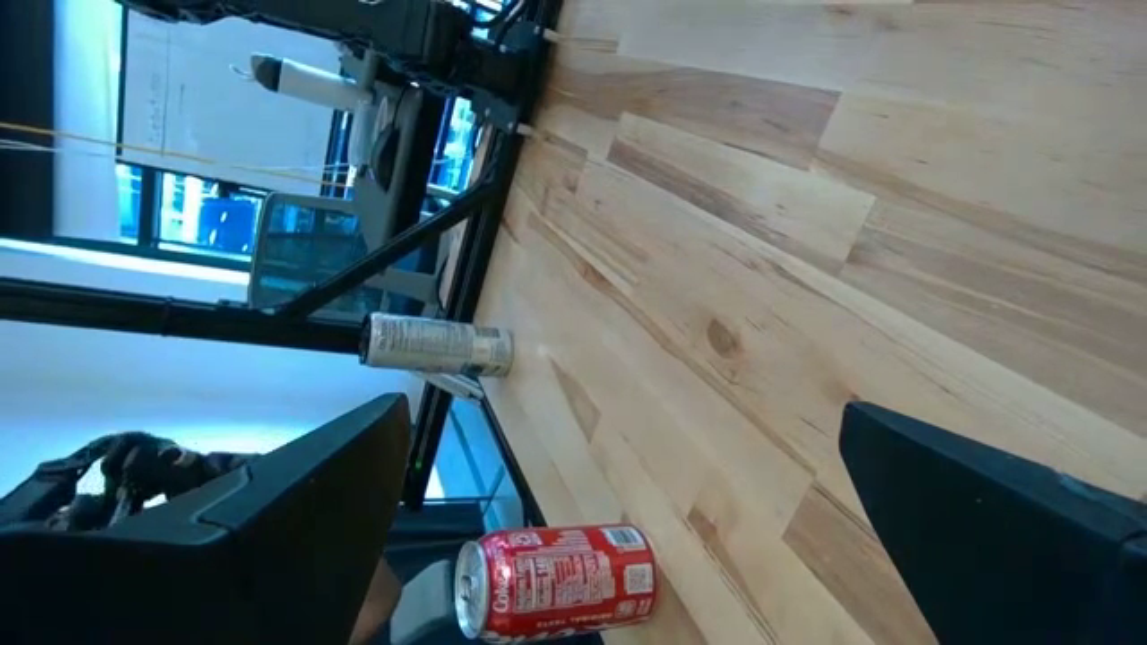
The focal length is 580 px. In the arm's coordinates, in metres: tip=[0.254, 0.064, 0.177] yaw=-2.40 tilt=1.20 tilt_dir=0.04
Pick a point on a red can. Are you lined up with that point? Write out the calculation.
Red can: pixel (558, 583)
Spot straight below the gripper: (1119, 453)
Gap right in the picture ≈ -0.251 m
Gap up in the picture ≈ -0.064 m
Picture right, in the arm's axes = (cos(yaw), sin(yaw)) = (cos(-2.40), sin(-2.40)) = (-0.737, -0.675)
Picture up, in the arm's axes = (-sin(yaw), cos(yaw)) = (0.675, -0.737)
Move = gap right × picture right + gap up × picture up = -0.251 × (-0.737, -0.675) + (-0.064) × (0.675, -0.737) = (0.142, 0.217) m
Target = tip + move = (0.254, 0.064) + (0.142, 0.217) = (0.396, 0.281) m
Length of the move = √(0.142² + 0.217²) = 0.259 m
Lined up (within 0.02 m)? 0.259 ≥ 0.02, so no
